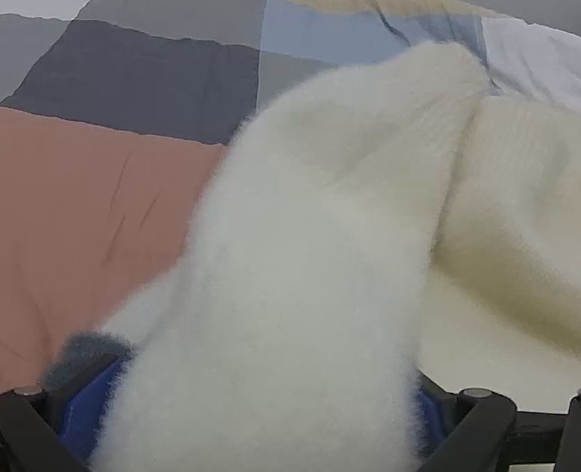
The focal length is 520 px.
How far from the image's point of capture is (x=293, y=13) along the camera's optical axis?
20.95 inches

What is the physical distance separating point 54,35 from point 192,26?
0.131 m

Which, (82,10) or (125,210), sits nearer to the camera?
(125,210)

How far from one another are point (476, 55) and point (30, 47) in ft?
1.441

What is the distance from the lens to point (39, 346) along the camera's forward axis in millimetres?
201

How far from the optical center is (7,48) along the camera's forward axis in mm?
386

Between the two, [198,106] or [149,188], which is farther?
[198,106]

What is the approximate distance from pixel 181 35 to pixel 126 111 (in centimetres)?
14.1

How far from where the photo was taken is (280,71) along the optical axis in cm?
42.8

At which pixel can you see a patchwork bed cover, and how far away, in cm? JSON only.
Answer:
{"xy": [34, 198], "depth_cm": 26.6}

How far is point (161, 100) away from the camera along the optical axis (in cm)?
36.1

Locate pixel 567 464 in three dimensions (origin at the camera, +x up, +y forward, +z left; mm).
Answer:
(-36, 70, -46)

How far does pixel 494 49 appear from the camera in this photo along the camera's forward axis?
50.8 centimetres

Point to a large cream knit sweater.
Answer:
(519, 226)

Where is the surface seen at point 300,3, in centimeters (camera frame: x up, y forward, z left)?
(26.7, 56.0, -1.5)

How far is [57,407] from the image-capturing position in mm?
97

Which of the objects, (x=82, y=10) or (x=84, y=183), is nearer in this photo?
(x=84, y=183)

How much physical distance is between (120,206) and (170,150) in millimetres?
62

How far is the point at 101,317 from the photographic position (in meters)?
0.221
